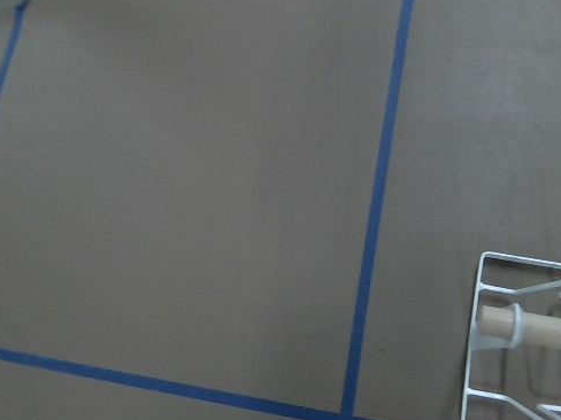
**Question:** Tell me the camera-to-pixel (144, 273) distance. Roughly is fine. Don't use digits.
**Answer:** four hundred ninety-one millimetres

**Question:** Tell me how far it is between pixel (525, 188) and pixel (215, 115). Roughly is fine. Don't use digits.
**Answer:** two hundred eighty-nine millimetres

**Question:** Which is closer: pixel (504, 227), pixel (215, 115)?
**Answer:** pixel (504, 227)

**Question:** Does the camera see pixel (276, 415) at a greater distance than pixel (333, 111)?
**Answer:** no

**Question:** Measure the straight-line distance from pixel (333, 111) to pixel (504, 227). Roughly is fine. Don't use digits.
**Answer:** one hundred eighty-one millimetres

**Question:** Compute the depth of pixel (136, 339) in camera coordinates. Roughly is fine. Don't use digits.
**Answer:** four hundred seventy-four millimetres

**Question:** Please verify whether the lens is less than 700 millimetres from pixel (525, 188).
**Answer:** yes

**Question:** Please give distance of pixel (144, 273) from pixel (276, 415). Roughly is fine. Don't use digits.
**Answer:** one hundred seventy-six millimetres

